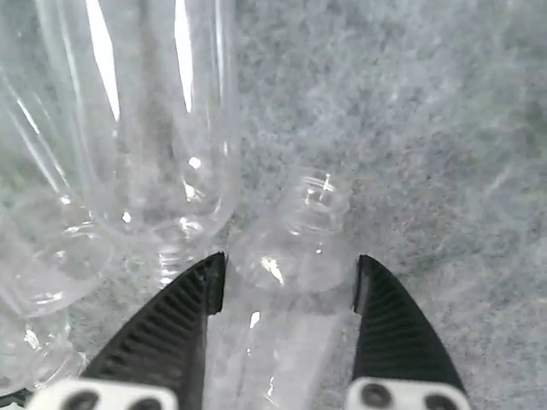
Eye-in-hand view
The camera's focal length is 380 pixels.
Distance (the spot at (323, 174), the spot at (181, 237)) (metres): 0.056
distance the spot at (486, 295) to the spot at (482, 390) (metres): 0.051
the spot at (323, 174) camera distance (metres): 0.128
estimated depth of the spot at (216, 40) (metres): 0.111
the spot at (181, 237) distance to camera (metres): 0.140
distance between the spot at (408, 166) and the spot at (191, 49) (metres): 0.076
the spot at (486, 295) depth (metres): 0.146
